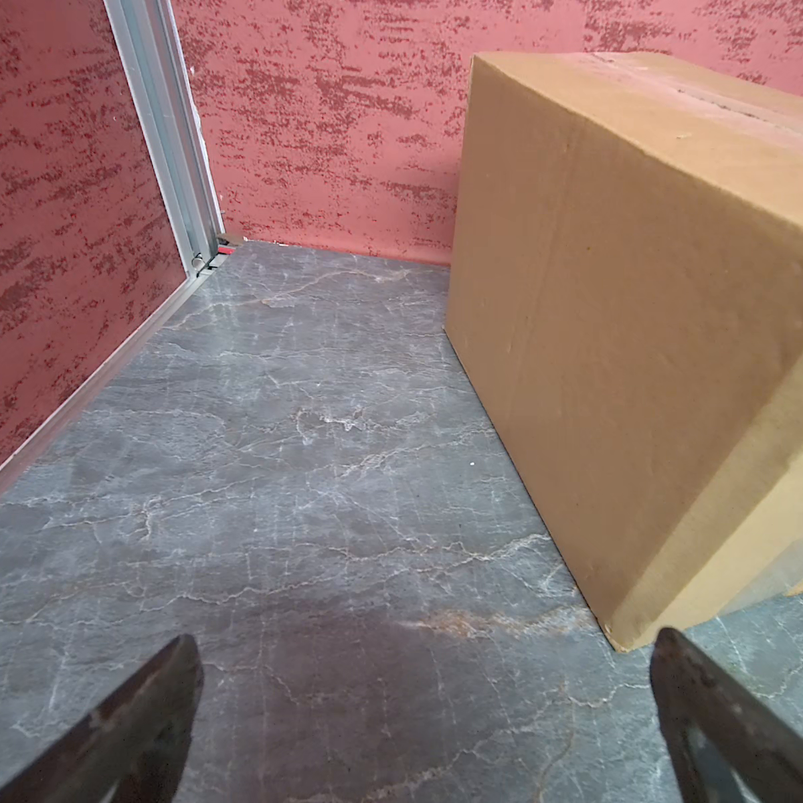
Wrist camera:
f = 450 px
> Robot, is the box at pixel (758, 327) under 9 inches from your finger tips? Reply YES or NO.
YES
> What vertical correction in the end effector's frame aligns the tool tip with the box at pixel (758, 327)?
up by 2.1 inches
